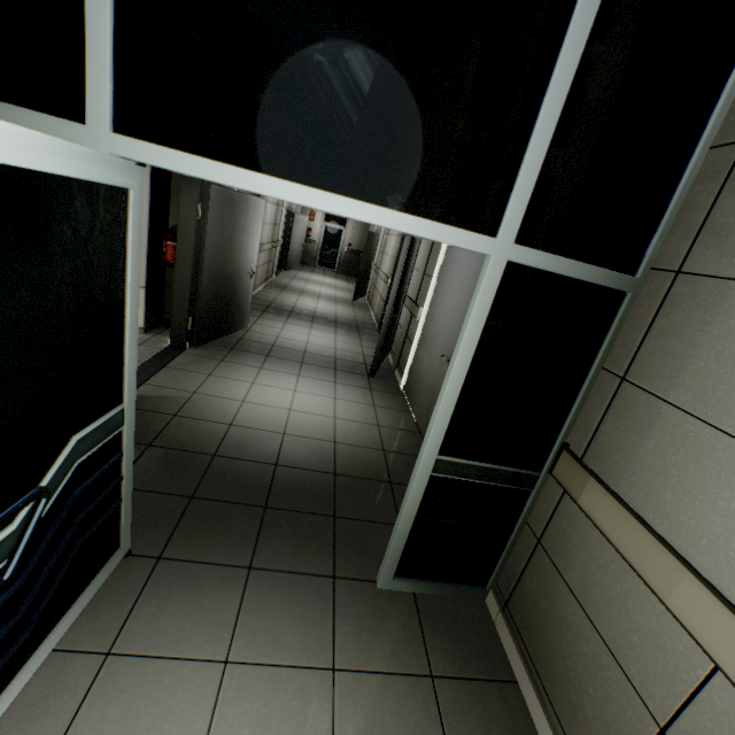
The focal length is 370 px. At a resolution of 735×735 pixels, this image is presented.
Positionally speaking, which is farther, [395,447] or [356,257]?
[356,257]

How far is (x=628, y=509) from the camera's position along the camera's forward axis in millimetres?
1475

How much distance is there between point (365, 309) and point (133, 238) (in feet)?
30.0

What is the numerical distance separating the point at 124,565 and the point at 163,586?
0.85 ft

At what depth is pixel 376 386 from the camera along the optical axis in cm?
525

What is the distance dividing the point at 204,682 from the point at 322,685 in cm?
51

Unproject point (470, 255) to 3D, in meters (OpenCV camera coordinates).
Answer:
(1.06, -1.15, 3.79)

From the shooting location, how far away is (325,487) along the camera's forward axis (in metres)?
2.96

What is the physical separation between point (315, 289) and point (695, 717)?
36.7ft

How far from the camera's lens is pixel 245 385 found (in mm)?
4289

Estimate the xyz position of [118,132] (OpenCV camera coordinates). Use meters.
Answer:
(-0.91, -0.86, 1.34)

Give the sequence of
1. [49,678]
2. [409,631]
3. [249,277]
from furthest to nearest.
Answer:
1. [249,277]
2. [409,631]
3. [49,678]

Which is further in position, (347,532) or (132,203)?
(347,532)

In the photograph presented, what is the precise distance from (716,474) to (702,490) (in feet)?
0.24

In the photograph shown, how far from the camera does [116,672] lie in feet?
5.09

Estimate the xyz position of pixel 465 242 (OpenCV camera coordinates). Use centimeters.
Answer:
(41, -53, 155)

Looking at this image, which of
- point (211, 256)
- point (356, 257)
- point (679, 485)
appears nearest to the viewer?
point (679, 485)

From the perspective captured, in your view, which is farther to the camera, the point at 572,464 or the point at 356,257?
the point at 356,257

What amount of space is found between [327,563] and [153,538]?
1.05m

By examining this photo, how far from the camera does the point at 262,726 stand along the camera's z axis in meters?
1.50

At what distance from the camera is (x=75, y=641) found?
1616 mm

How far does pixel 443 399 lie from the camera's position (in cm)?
181

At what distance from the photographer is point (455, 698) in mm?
1771
